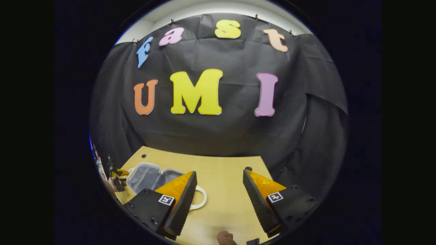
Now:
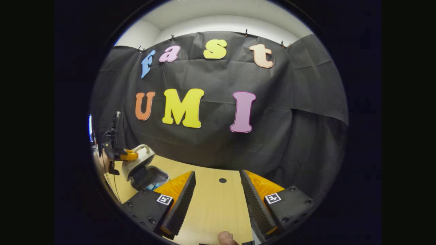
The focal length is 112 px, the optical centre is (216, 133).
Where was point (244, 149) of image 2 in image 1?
[267, 134]
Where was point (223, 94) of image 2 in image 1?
[244, 75]
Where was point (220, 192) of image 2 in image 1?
hidden
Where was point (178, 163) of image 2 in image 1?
[194, 157]
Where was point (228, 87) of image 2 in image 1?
[248, 68]
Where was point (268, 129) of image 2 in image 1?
[288, 112]
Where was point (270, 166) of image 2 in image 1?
[290, 148]
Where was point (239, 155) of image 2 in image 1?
[262, 141]
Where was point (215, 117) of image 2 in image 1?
[238, 100]
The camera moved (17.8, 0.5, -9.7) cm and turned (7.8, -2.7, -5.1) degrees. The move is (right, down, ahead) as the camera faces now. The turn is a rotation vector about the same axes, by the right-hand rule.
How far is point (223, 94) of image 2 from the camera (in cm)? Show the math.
In image 1: (244, 75)
Lens distortion: too large to triangulate
Depth by eye ≈ 71.9 cm
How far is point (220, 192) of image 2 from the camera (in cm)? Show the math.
In image 1: hidden, so can't triangulate
Depth by eye ≈ 59.6 cm
